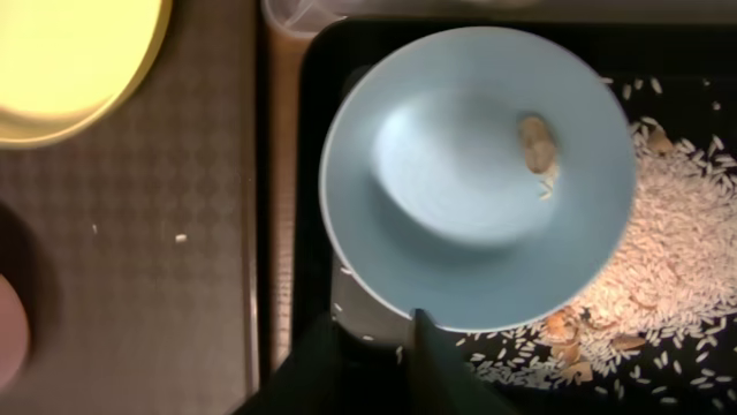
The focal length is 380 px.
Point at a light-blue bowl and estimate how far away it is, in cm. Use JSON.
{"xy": [464, 249], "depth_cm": 19.3}
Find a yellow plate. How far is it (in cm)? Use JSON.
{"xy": [81, 45], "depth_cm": 20.3}
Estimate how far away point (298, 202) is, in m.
0.173
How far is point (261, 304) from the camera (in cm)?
22.0
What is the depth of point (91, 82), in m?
0.204
